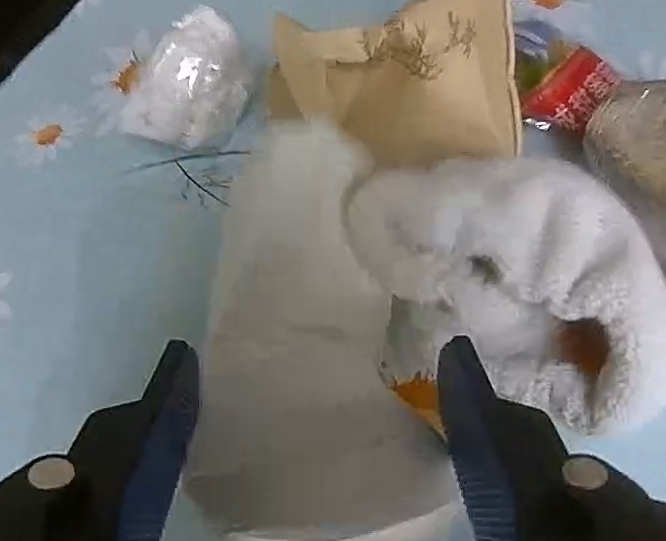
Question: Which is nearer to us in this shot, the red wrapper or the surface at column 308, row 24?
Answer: The red wrapper and the surface at column 308, row 24 differ in depth, and the closer of them is the red wrapper.

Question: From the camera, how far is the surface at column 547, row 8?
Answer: Measured from the camera, the surface at column 547, row 8 is 24.1 centimetres away.

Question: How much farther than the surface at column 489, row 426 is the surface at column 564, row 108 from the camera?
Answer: The surface at column 564, row 108 is more remote from the camera than the surface at column 489, row 426 by 10.0 centimetres.

